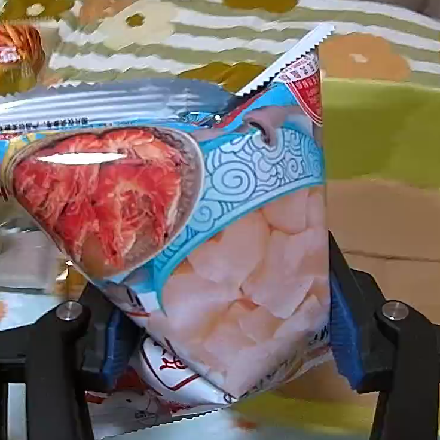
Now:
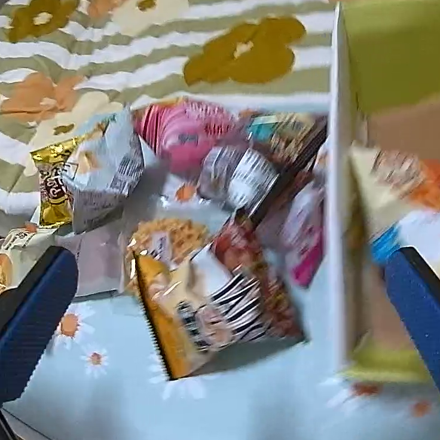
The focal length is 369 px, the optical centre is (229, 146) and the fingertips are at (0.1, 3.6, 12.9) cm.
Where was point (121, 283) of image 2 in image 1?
[48, 284]
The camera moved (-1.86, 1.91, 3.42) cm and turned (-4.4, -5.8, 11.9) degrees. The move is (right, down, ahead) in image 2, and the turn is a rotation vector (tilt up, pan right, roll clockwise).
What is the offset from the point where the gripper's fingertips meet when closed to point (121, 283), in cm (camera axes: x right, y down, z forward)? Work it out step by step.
In image 1: (48, 284)
Lens distortion: too large to triangulate
Depth by eye ~ 31.5 cm
Right of the camera ~ -10.1 cm
Down from the camera ~ 12.6 cm
From the fingertips = (right, down, depth) - fingertips = (-10.1, 12.6, 31.5) - (0.1, 3.6, 12.9) = (-10.2, 9.0, 18.6) cm
Would closing now pinch that exact spot? no
